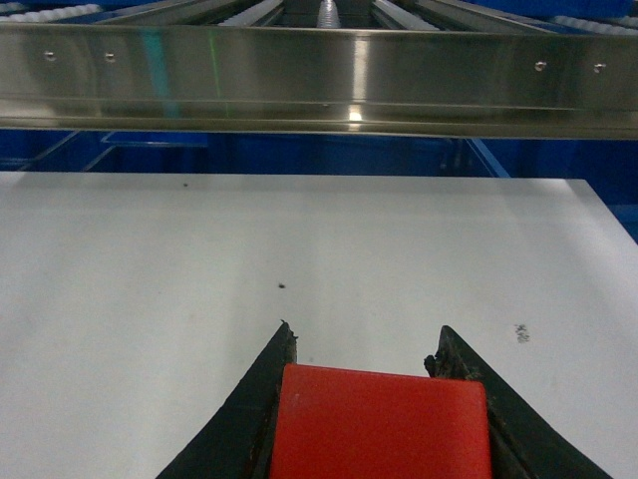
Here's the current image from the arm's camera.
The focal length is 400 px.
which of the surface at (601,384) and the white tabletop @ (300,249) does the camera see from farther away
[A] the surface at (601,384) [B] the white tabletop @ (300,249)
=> [B] the white tabletop @ (300,249)
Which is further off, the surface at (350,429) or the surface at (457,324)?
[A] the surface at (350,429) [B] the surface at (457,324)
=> [B] the surface at (457,324)
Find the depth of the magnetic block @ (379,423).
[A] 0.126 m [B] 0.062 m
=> [B] 0.062 m
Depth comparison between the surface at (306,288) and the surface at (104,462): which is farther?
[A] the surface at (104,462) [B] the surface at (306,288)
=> [B] the surface at (306,288)
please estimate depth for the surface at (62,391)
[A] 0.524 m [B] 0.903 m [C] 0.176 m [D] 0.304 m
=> [D] 0.304 m
